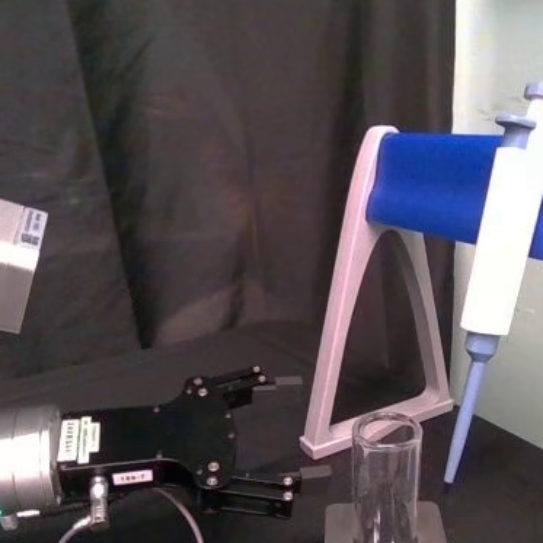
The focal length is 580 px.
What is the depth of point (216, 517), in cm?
44.4
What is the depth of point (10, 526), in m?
0.35
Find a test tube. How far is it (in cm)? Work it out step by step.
Pixel: (386, 437)
Endpoints: (357, 524), (415, 524)
Apparent size = 415 - 357 = 58 px
Real size ≈ 1.5 cm
Depth = focal length * real size / apparent size = 580 * 1.5 / 58 = 15.0 cm
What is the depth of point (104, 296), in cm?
72.5
